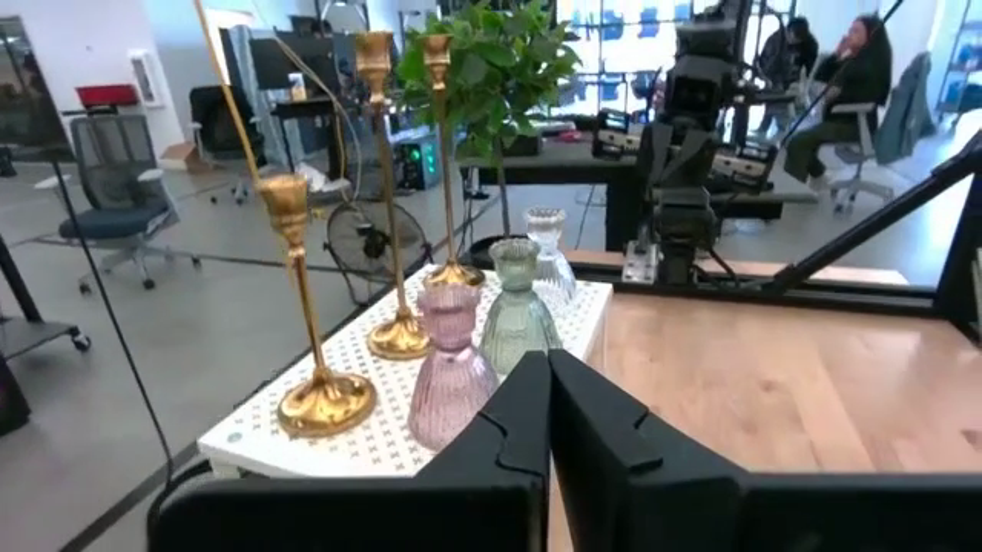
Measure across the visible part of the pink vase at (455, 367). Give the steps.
True size: about 4.5 cm
Edge pixels: (422, 365), (494, 371)
Apparent size = sqrt((494 - 422)^2 + (371 - 365)^2) = 72 px
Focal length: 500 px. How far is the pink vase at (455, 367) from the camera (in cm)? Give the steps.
Distance = focal length * true size / apparent size = 500 * 4.5 / 72 = 31.2 cm
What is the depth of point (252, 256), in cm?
348.7
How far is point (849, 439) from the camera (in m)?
0.48
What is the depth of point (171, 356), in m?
2.36
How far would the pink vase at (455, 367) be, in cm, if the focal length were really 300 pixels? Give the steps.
Distance = focal length * true size / apparent size = 300 * 4.5 / 72 = 18.8 cm
